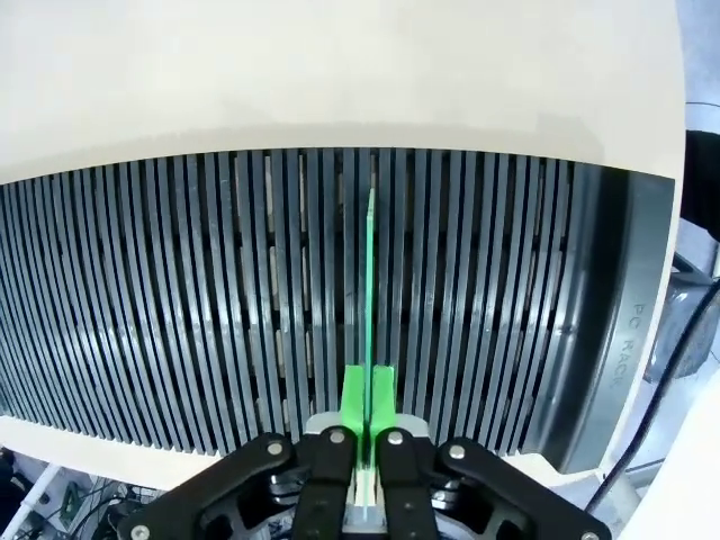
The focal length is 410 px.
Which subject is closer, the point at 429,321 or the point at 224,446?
the point at 429,321

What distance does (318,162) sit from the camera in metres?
0.172

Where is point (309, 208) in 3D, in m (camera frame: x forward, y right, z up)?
(0.176, -0.022, 0.032)

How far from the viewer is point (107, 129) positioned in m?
0.180

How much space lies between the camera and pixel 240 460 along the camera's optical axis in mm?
92

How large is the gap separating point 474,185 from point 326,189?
0.067 metres

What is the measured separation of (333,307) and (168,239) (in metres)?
0.088

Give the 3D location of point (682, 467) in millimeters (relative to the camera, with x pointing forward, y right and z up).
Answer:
(287, 337, -195)

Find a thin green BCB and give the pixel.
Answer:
[370, 293]

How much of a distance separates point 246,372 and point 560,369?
0.174 metres

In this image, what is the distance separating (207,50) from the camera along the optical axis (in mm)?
169

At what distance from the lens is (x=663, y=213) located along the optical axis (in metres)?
0.153

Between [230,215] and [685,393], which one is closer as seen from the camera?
[230,215]

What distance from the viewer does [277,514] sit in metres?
0.097

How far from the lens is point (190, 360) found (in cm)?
20.2

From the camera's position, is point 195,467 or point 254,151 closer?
point 254,151

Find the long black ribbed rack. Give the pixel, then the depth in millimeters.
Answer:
[204,305], 191 millimeters

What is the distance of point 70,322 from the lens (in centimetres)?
19.5

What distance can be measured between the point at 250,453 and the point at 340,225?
0.375 feet
